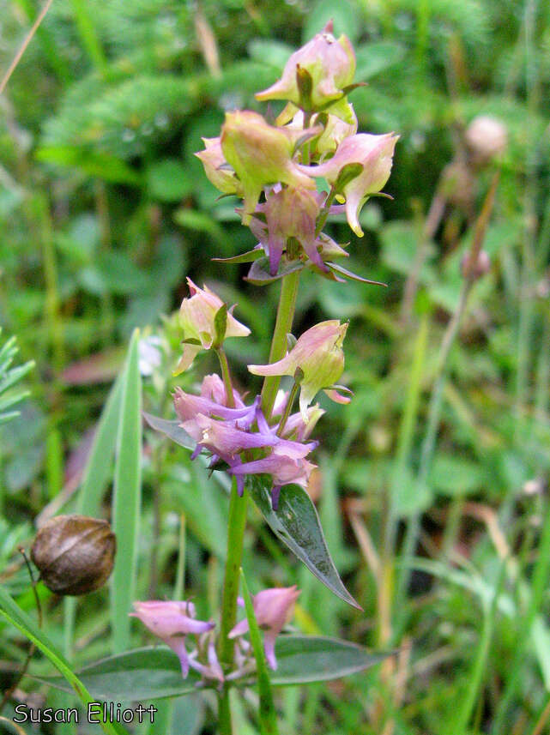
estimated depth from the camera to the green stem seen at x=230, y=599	5 in
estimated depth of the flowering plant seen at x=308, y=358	4 in
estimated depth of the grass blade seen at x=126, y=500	6 in
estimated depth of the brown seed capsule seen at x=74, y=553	5 in
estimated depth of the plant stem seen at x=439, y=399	7 in
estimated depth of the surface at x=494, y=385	9 in
